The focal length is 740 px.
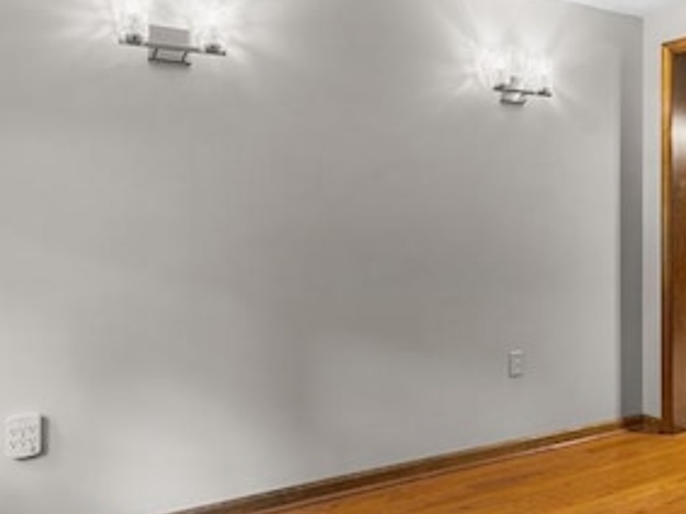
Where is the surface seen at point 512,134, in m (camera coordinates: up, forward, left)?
(0.62, 3.65, -0.86)

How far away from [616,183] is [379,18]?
164 cm

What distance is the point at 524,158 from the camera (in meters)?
3.68

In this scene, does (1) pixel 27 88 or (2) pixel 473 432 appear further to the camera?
(2) pixel 473 432

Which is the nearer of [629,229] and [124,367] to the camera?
[124,367]

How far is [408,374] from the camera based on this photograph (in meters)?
3.42

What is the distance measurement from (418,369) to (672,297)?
1.56m

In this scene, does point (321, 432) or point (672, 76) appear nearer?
point (321, 432)

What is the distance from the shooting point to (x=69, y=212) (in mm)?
2805

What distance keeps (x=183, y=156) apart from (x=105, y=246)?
43 centimetres

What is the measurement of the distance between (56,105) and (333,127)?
105 cm

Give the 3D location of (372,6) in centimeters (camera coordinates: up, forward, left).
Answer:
(111, 328, -14)

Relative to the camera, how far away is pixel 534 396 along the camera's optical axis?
12.3 feet

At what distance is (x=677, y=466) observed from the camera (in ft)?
11.2

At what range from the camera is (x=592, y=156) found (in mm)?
3878

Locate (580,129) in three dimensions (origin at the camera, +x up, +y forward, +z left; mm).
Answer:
(686, 3839, -1284)

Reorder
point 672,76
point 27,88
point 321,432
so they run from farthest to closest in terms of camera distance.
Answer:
point 672,76 → point 321,432 → point 27,88

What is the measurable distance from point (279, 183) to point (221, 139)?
0.95ft

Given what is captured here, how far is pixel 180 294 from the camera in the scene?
297 cm

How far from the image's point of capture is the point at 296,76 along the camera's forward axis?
3.14 metres

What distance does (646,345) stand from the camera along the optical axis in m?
4.04

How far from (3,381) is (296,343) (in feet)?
3.42

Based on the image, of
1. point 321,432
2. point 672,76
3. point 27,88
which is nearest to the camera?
point 27,88
